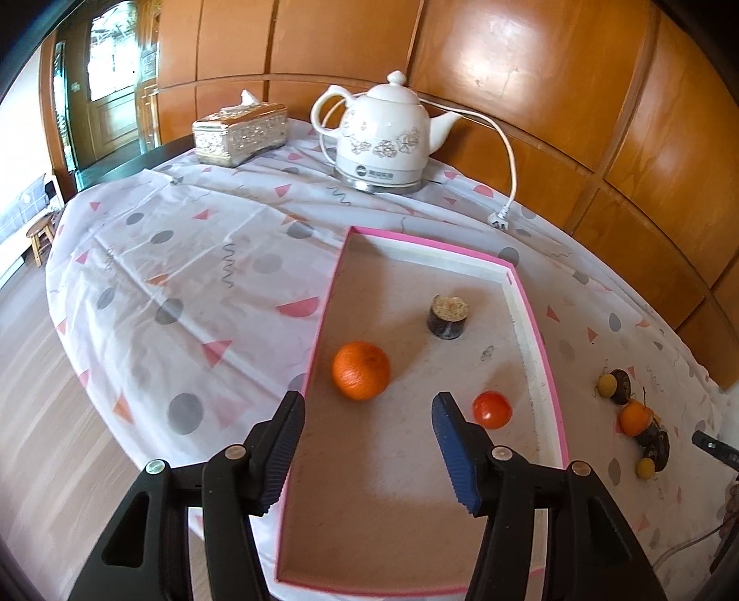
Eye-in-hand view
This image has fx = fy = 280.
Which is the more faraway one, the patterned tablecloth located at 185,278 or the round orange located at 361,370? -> Looks like the patterned tablecloth.
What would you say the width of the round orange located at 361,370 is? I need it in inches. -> 1.5 in wide.
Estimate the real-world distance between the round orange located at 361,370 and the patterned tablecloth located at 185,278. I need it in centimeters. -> They're about 20.7 cm apart.
